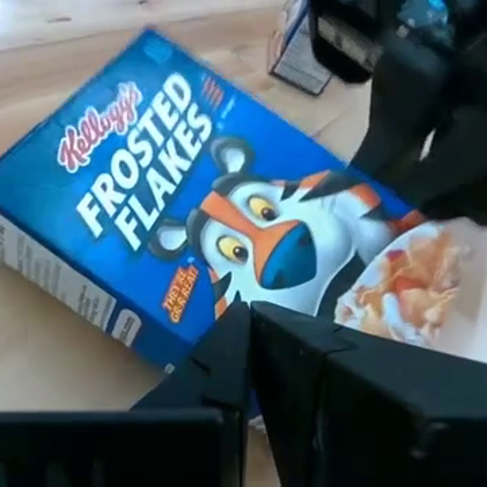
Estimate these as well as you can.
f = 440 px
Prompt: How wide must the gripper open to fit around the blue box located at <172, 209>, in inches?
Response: 3 inches.

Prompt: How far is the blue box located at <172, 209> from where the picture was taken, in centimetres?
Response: 12 centimetres.

